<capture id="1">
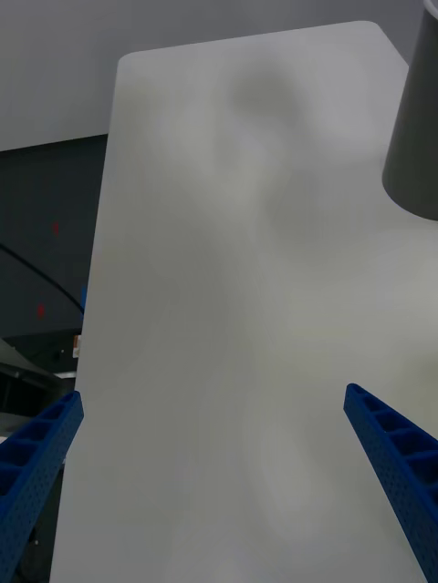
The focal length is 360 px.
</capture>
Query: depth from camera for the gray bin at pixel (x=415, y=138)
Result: That's 43.4 cm.
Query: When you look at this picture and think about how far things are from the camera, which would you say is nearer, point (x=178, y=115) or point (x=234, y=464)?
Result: Point (x=234, y=464) is the nearer one.
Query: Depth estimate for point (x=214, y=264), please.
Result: Its depth is about 48.6 cm.
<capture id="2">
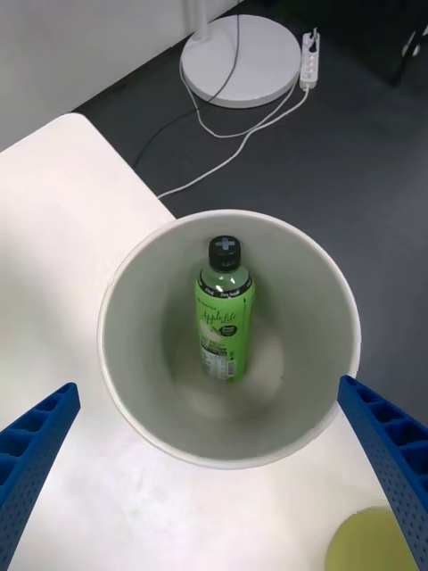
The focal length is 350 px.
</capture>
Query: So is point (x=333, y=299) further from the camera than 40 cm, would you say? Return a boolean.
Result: false
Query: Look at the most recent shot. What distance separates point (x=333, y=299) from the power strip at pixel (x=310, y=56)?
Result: About 176.7 cm apart.
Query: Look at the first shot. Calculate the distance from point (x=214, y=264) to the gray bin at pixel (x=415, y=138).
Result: Somewhere around 29.4 cm.
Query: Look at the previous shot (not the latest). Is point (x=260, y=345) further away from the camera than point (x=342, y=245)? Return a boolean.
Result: false
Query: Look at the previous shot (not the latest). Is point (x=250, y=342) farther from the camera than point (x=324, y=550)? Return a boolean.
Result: true
